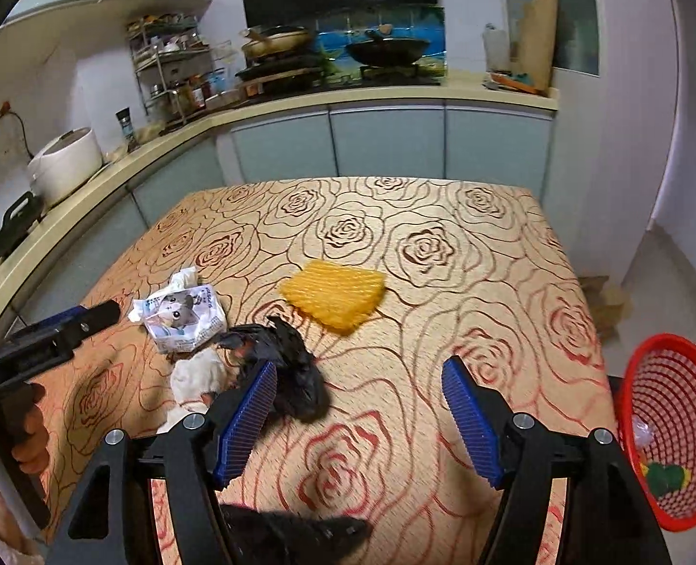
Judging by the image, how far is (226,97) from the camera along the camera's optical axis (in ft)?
3.420

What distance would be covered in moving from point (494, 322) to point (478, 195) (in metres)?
0.233

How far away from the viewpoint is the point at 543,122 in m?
0.709

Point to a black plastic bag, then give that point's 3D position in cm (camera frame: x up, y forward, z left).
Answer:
(285, 358), at (-4.5, 17.0, 3.8)

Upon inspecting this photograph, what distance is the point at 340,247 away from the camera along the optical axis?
0.323 meters

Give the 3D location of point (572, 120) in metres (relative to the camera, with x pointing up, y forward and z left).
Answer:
(0.484, 0.589, -0.652)

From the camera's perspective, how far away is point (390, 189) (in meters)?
0.414

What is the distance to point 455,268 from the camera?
0.273 m

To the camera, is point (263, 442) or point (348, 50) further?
point (348, 50)

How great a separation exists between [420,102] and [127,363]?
3.086 feet

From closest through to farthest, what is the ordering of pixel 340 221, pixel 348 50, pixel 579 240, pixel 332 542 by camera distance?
pixel 332 542 < pixel 340 221 < pixel 579 240 < pixel 348 50

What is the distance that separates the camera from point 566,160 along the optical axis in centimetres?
67.8

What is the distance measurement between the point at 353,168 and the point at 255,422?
964 millimetres

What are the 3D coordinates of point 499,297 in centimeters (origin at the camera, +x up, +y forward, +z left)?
(-1.3, 23.8, -13.3)

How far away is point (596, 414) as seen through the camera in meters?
0.140

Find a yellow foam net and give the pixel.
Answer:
(335,296)

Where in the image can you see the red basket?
(675, 435)

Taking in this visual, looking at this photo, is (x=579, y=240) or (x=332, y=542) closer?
(x=332, y=542)

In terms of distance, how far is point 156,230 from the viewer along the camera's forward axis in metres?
0.453

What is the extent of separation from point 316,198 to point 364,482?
1.225ft
